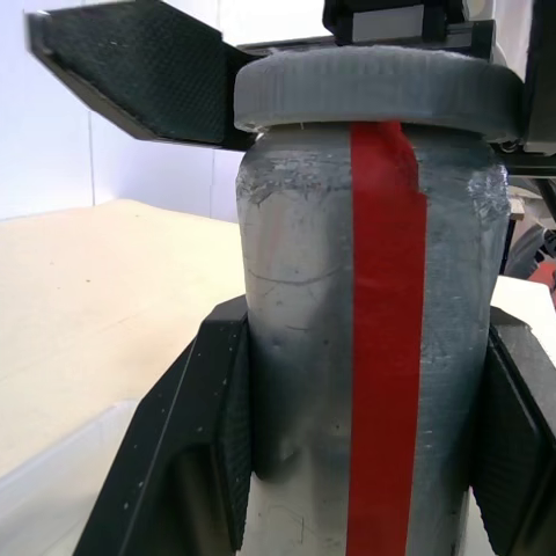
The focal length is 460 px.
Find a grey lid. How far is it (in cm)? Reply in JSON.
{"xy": [379, 100], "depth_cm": 6.0}
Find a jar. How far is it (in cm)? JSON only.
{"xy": [367, 336], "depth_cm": 6.5}
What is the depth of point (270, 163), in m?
0.066
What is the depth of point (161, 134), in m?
0.073
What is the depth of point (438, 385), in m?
0.067
